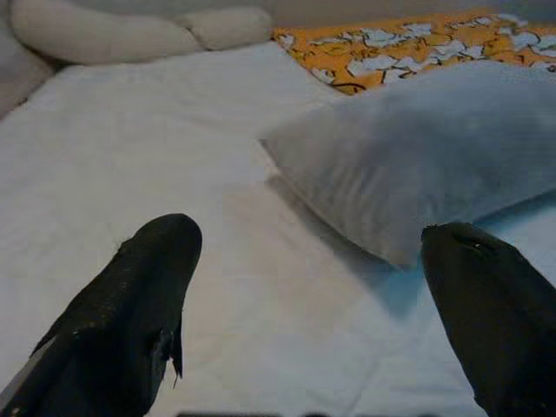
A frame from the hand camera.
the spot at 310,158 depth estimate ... 370 millimetres
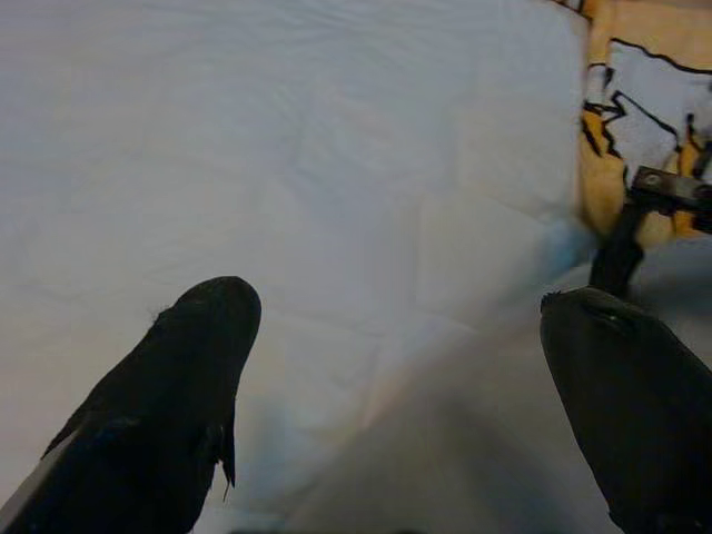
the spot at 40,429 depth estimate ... 215 millimetres
